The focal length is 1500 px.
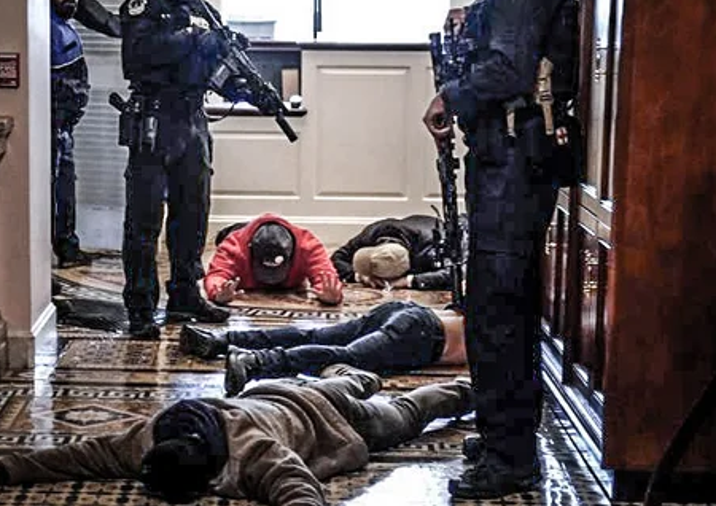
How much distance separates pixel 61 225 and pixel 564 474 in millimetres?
3907

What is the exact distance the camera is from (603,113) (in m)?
4.57

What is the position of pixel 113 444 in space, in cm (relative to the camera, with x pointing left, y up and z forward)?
(71, -55, 436)

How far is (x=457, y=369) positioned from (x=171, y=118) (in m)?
1.61

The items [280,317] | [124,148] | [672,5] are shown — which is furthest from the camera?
[124,148]

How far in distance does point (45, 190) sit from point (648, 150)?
8.52ft

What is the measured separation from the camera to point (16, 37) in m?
5.40

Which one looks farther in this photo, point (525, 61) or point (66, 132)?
point (66, 132)

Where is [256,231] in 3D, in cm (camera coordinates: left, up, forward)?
(47, 10, 701)

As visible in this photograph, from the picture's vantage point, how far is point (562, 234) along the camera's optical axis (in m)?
5.23

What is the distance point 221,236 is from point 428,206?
1.33 meters

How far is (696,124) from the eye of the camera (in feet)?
13.5

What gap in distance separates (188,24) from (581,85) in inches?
77.3

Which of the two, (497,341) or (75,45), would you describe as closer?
(497,341)

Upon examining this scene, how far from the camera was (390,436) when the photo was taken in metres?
4.75

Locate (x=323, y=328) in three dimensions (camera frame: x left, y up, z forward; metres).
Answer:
(0.13, -0.29, 5.81)

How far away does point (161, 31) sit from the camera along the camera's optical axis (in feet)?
19.9

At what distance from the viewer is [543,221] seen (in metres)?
4.25

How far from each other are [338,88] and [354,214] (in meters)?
0.72

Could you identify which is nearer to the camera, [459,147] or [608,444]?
[608,444]

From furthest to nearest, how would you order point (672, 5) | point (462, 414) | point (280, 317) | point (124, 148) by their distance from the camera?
point (124, 148) → point (280, 317) → point (462, 414) → point (672, 5)

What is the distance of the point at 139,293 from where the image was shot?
6.20m

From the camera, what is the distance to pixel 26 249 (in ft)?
18.2
